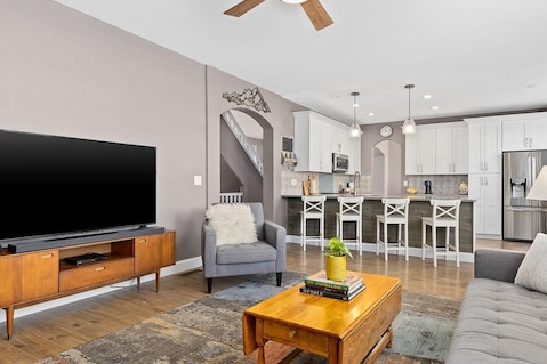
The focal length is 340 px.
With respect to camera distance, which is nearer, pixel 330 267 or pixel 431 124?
pixel 330 267

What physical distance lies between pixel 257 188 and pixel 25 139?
4.22m

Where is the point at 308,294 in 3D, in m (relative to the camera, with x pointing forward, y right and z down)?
(2.11, 0.22, 0.70)

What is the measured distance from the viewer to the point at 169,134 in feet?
14.1

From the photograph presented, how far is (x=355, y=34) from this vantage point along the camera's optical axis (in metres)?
3.63

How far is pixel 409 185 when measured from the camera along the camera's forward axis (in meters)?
8.25

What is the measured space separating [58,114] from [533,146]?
7651mm

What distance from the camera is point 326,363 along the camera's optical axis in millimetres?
2079

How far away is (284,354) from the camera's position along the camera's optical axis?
7.37ft

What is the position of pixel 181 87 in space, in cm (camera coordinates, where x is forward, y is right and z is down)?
(444, -114, -119)

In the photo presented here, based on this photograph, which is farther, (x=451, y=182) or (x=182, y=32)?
(x=451, y=182)

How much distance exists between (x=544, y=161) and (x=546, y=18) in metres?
4.09

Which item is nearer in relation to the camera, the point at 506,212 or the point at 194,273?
the point at 194,273

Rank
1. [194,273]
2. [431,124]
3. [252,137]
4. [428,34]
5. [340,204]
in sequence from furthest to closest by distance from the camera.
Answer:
[252,137] > [431,124] > [340,204] > [194,273] > [428,34]

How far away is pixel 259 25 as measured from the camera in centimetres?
353

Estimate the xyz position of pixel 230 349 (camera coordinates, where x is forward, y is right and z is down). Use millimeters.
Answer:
(2339, -284, 1132)

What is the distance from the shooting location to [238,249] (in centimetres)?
365

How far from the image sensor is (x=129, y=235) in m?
3.43

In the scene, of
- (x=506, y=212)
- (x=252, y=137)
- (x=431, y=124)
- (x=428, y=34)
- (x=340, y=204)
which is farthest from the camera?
(x=252, y=137)

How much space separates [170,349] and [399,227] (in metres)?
3.87

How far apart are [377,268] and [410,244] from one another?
3.73 feet

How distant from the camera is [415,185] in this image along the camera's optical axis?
8.20 m

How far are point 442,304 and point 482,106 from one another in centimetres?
512
